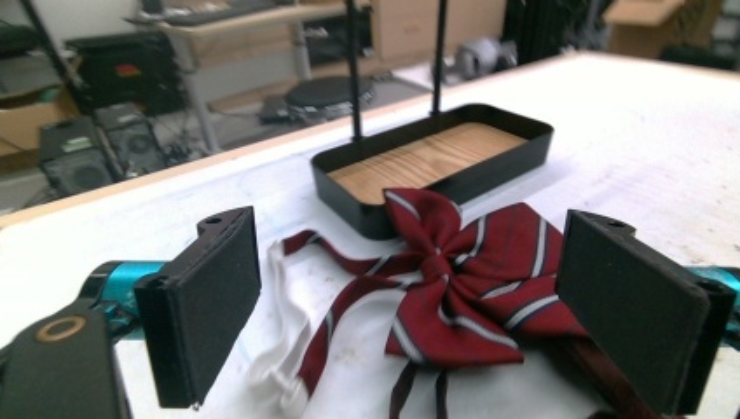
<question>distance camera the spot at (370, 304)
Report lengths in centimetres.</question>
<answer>Somewhere near 21.6 cm.</answer>
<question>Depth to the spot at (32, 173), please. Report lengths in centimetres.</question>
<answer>187.0 cm from the camera.</answer>
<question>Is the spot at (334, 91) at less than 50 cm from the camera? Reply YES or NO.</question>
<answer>NO</answer>
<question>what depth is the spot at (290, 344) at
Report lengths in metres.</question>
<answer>About 0.192 m.</answer>
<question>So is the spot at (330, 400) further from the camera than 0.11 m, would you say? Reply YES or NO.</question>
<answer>YES</answer>
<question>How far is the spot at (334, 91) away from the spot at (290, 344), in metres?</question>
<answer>Estimated: 1.193 m.</answer>
